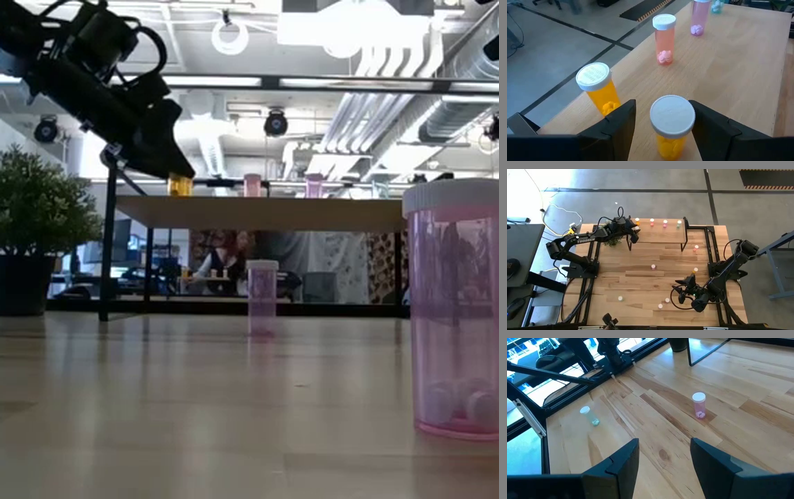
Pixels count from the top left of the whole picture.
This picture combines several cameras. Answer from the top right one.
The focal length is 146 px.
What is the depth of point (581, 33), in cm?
222.8
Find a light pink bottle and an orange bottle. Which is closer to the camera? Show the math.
Light pink bottle: at (663, 40), depth: about 17.8 cm
Orange bottle: at (596, 87), depth: about 10.9 cm
Compare the depths: 10.9 < 17.8
Answer: orange bottle
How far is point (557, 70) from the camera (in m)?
1.711
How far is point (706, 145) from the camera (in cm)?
7.9
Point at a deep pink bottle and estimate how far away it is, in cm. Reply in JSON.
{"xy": [699, 18], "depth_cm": 22.7}
